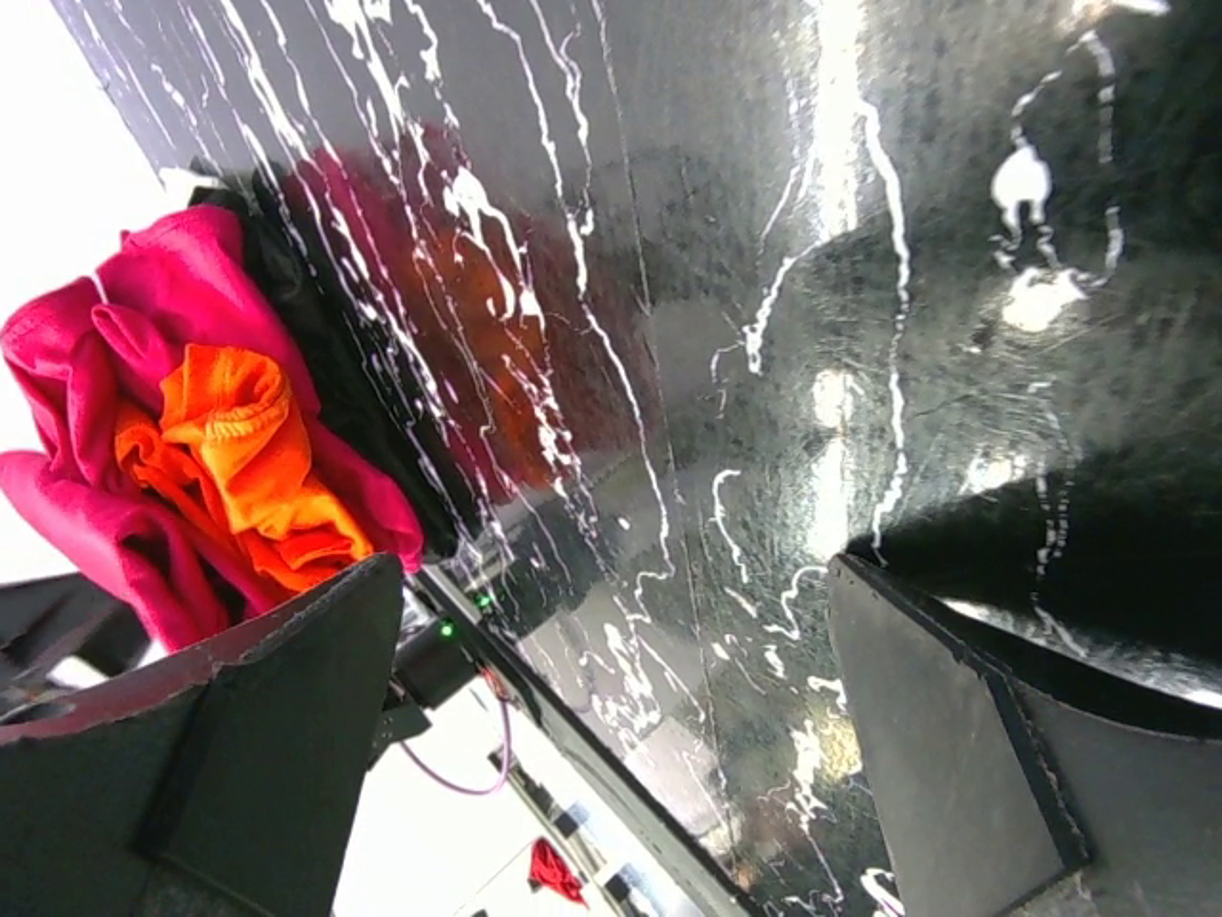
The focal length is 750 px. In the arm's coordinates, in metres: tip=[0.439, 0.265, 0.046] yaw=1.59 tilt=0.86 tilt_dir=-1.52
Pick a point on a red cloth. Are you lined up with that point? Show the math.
Red cloth: at (83, 348)
Where the gripper would land, going straight down: (731, 473)
Error right in the image ≈ -0.312 m
Error up in the image ≈ -0.112 m, ignoring height (the point only appears above the landing spot because of the viewpoint)
Image right, in the arm's axes = (cos(yaw), sin(yaw)) = (cos(1.59), sin(1.59)) = (-0.019, 1.000)
Image up, in the arm's axes = (-sin(yaw), cos(yaw)) = (-1.000, -0.019)
Move = error right * image right + error up * image up = -0.312 * (-0.019, 1.000) + (-0.112) * (-1.000, -0.019) = (0.118, -0.310) m
New position = tip + move = (0.439, 0.265) + (0.118, -0.310) = (0.557, -0.045) m
Length of the move = sqrt(0.118^2 + (-0.310)^2) = 0.332 m
Lined up (within 0.02 m)? 0.332 >= 0.02, so no
